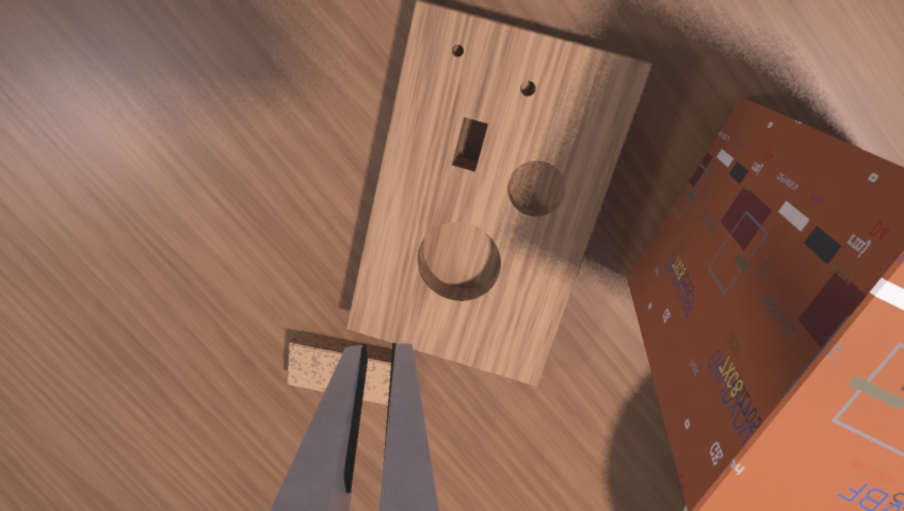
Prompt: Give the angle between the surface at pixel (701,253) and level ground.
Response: 90 deg.

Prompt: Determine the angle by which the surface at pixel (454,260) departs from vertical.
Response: 90 deg.

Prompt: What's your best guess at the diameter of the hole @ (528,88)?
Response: 0.2 inches.

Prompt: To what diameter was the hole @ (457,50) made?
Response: 0.2 inches.

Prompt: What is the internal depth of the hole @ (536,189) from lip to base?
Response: 0.3 inches.

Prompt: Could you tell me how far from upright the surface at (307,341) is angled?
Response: 1 deg.

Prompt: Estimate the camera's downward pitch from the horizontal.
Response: 68 deg.

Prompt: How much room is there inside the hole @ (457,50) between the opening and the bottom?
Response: 0.3 inches.

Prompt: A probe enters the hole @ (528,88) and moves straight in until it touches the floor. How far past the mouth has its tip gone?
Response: 0.3 inches.

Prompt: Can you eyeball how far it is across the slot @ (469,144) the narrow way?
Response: 0.4 inches.

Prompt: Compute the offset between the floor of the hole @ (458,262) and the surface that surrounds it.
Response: 0.5 inches.

